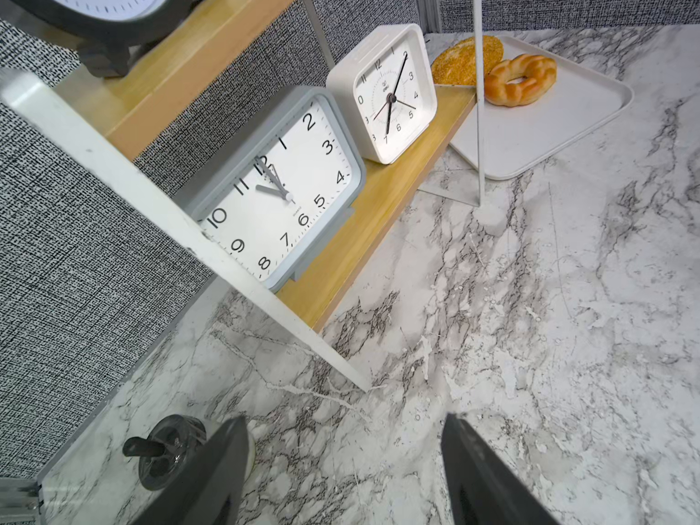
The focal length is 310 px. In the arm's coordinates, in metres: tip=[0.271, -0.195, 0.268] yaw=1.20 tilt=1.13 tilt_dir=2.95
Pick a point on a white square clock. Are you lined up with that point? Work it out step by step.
White square clock: at (382, 87)
Where the gripper would land, going straight down: (437, 476)
Error right in the picture ≈ 0.028 m, after correcting for the viewing angle (in raw pixels, the point is left of the landing spot)
Error up in the picture ≈ 0.251 m
Picture right, in the arm's axes = (cos(yaw), sin(yaw)) = (cos(1.20), sin(1.20)) = (0.362, 0.932)
Picture up, in the arm's axes = (-sin(yaw), cos(yaw)) = (-0.932, 0.362)
Move = error right × picture right + error up × picture up = 0.028 × (0.362, 0.932) + 0.251 × (-0.932, 0.362) = (-0.224, 0.117) m
New position = tip + move = (0.271, -0.195) + (-0.224, 0.117) = (0.047, -0.078) m
Distance to move = √((-0.224)² + 0.117²) = 0.253 m
Lined up (within 0.02 m)? 0.253 ≥ 0.02, so no
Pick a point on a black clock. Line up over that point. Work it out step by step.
Black clock: at (107, 18)
Where the gripper would land, going straight down: (437, 476)
Error right in the picture ≈ -0.081 m
Error up in the picture ≈ 0.155 m
Picture right, in the arm's axes = (cos(yaw), sin(yaw)) = (cos(1.20), sin(1.20)) = (0.362, 0.932)
Picture up, in the arm's axes = (-sin(yaw), cos(yaw)) = (-0.932, 0.362)
Move = error right × picture right + error up × picture up = -0.081 × (0.362, 0.932) + 0.155 × (-0.932, 0.362) = (-0.174, -0.019) m
New position = tip + move = (0.271, -0.195) + (-0.174, -0.019) = (0.097, -0.214) m
Distance to move = √((-0.174)² + (-0.019)²) = 0.175 m
Lined up to begin with (within 0.02 m)? 0.175 ≥ 0.02, so no
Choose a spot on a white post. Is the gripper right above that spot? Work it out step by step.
White post: at (16, 87)
Where the gripper would land, going straight down: (437, 476)
Error right in the picture ≈ -0.064 m
Error up in the picture ≈ 0.075 m
Picture right, in the arm's axes = (cos(yaw), sin(yaw)) = (cos(1.20), sin(1.20)) = (0.362, 0.932)
Picture up, in the arm's axes = (-sin(yaw), cos(yaw)) = (-0.932, 0.362)
Move = error right × picture right + error up × picture up = -0.064 × (0.362, 0.932) + 0.075 × (-0.932, 0.362) = (-0.093, -0.032) m
New position = tip + move = (0.271, -0.195) + (-0.093, -0.032) = (0.178, -0.227) m
Distance to move = √((-0.093)² + (-0.032)²) = 0.098 m
Lined up (within 0.02 m)? 0.098 ≥ 0.02, so no
